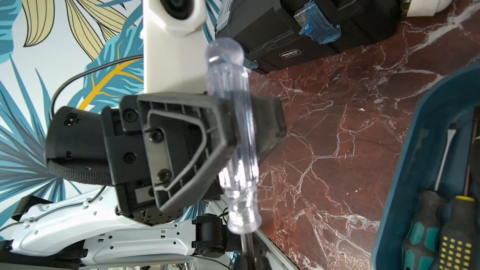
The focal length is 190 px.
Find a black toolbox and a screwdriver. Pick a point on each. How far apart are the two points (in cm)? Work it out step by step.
Black toolbox: at (262, 26), depth ≈ 36.2 cm
Screwdriver: at (459, 240), depth ≈ 19.1 cm
Offset across the image ≈ 36.7 cm
Depth offset = 36.2 - 19.1 = 17.1 cm
Distance = √(offset across the image² + depth offset²) = √(36.7² + 17.1²) = 40.5 cm
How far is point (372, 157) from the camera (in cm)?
29.6
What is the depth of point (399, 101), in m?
0.280
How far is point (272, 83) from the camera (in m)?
0.562
